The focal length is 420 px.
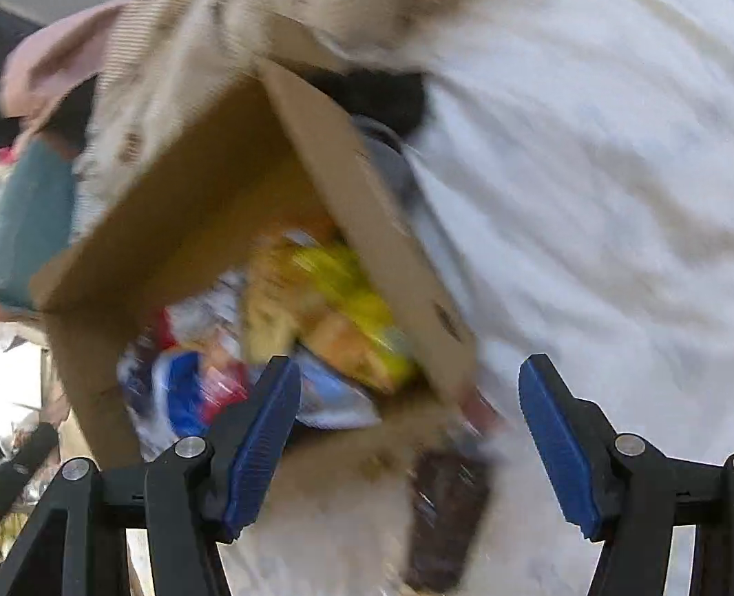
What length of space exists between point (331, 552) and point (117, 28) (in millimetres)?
785

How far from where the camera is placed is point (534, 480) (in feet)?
0.651

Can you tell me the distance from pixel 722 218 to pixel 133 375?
1.293 ft

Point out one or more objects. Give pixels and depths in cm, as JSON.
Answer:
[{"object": "dark brown packet", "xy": [447, 521], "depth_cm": 21.8}]

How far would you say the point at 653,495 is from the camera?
2.19 inches

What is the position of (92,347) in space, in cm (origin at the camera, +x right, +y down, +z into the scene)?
(-23.6, 4.8, 30.8)

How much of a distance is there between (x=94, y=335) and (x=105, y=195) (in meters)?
0.466

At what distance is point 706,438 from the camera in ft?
0.481

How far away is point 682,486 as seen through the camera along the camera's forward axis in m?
0.059

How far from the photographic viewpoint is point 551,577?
17.4 cm

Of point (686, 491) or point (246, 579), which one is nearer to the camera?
point (686, 491)

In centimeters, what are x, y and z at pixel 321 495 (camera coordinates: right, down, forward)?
(-3.4, 13.9, 27.3)

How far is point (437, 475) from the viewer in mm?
230

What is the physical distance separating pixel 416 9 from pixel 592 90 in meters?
0.207

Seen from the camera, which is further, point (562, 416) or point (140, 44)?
point (140, 44)

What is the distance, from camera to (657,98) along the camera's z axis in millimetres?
192

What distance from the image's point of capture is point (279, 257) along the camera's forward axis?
23.8cm
